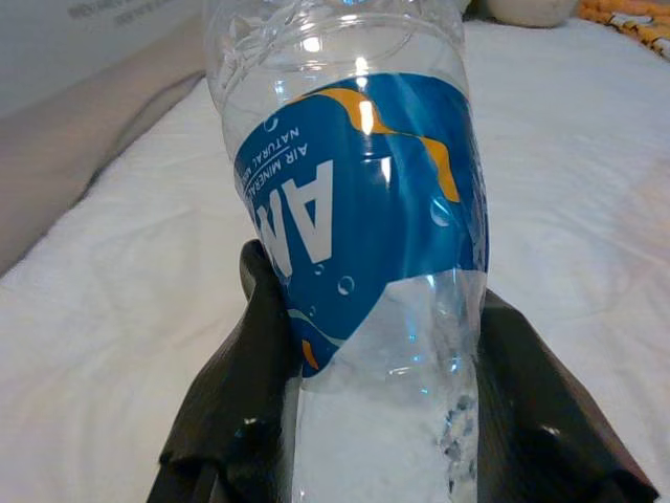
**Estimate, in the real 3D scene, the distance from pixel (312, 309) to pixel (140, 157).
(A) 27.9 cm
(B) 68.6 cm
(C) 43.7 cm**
(C)

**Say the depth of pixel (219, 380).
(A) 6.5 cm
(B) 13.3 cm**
(A)

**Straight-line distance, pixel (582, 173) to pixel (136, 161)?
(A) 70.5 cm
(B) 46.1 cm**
(B)

